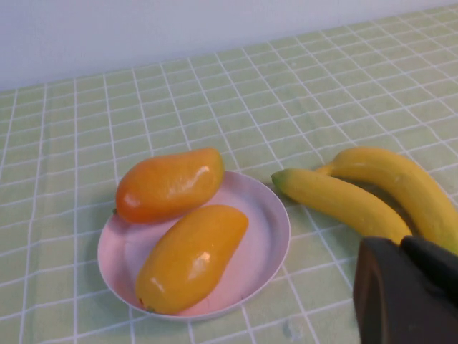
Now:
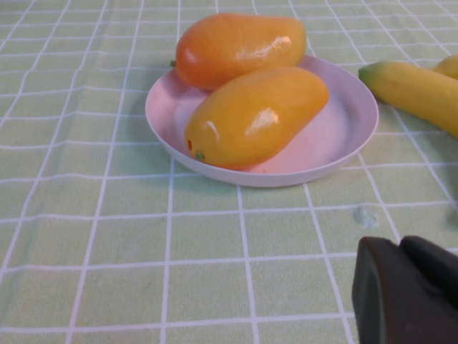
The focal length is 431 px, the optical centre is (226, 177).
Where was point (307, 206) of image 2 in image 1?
[246, 328]
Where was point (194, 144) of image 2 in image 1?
[144, 301]
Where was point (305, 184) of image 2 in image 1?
[242, 305]
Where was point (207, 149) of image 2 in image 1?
[155, 303]
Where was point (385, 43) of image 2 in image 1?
[291, 133]
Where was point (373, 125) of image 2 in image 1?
[288, 237]
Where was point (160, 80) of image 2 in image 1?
[107, 225]
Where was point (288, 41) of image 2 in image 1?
[208, 170]
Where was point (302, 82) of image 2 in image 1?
[223, 220]
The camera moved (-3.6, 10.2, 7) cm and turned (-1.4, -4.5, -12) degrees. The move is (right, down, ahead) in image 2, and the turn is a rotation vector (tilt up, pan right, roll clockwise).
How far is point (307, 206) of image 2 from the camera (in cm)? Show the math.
In image 1: (246, 328)
Lens distortion: small
With the camera's turn undone = (246, 328) rotated by (1.4, 4.5, 12) degrees = (249, 321)
Disparity in y = 321 - 206 = 115 px
Pixels from centre = 321 - 177 = 144 px
Depth = (focal length * move down - pixels from centre * move ahead) / disparity = (431 * 10.2 - 144 * 7) / 115 = (4396.2 - 1008) / 115 = 3388.2 / 115 = 29.5 cm
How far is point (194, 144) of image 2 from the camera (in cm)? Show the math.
In image 1: (144, 301)
Lens distortion: small
With the camera's turn undone = (144, 301) rotated by (1.4, 4.5, 12) degrees = (156, 272)
Disparity in y = 272 - 144 = 128 px
Pixels from centre = 272 - 177 = 95 px
Depth = (focal length * move down - pixels from centre * move ahead) / disparity = (431 * 10.2 - 95 * 7) / 128 = (4396.2 - 665) / 128 = 3731.2 / 128 = 29.1 cm
